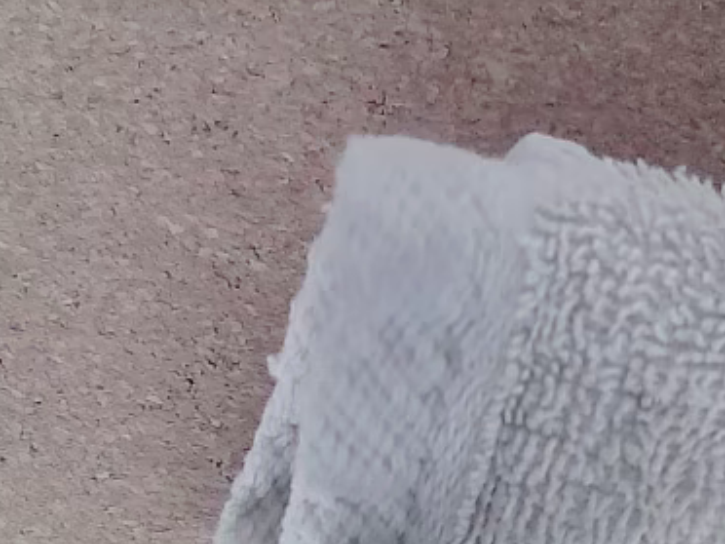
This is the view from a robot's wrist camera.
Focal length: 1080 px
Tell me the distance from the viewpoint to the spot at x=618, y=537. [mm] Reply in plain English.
It's 118 millimetres away.

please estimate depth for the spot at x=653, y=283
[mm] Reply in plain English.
It's 113 millimetres away.

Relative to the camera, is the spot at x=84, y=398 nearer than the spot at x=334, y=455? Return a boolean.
False

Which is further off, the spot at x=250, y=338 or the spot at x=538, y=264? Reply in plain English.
The spot at x=250, y=338, by depth.

